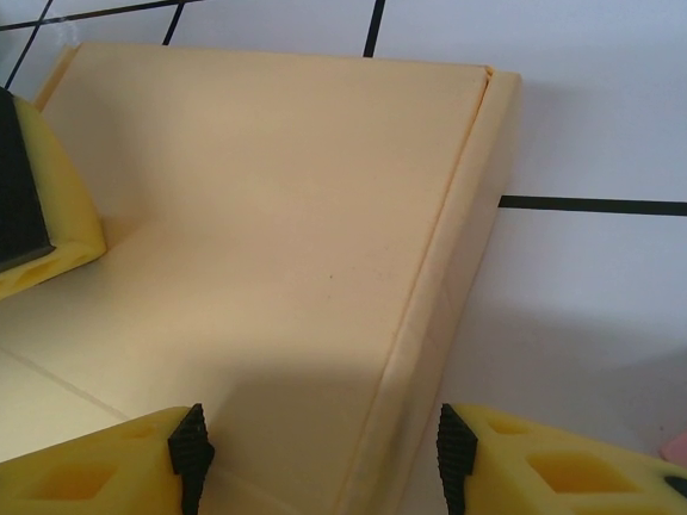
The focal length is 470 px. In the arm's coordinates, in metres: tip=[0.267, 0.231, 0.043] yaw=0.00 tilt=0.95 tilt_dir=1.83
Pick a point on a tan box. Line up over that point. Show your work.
Tan box: at (296, 205)
Spot straight below the gripper: (321, 431)
Gap right in the picture ≈ -0.004 m
Gap up in the picture ≈ 0.051 m
Picture right, in the arm's axes = (cos(yaw), sin(yaw)) = (cos(0.00), sin(0.00)) = (1.000, 0.000)
Picture up, in the arm's axes = (-sin(yaw), cos(yaw)) = (0.000, 1.000)
Move = gap right · picture right + gap up · picture up = -0.004 · (1.000, 0.000) + 0.051 · (0.000, 1.000) = (-0.004, 0.051) m
Goal = tip + move = (0.267, 0.231) + (-0.004, 0.051) = (0.263, 0.282) m
Distance to move = √((-0.004)² + 0.051²) = 0.051 m
Lined up already (within 0.02 m)? 0.051 ≥ 0.02, so no
